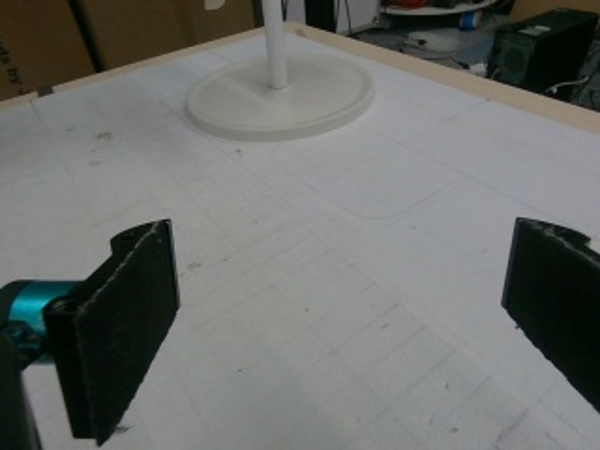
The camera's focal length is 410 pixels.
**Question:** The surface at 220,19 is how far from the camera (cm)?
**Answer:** 155.1 cm.

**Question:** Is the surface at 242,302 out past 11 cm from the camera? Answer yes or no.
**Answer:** Yes.

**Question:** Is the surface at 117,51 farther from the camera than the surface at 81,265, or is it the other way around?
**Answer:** The surface at 117,51.

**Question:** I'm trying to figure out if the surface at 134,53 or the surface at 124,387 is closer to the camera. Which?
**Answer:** The surface at 124,387.

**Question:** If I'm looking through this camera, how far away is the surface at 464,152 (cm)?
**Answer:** 34.5 cm.

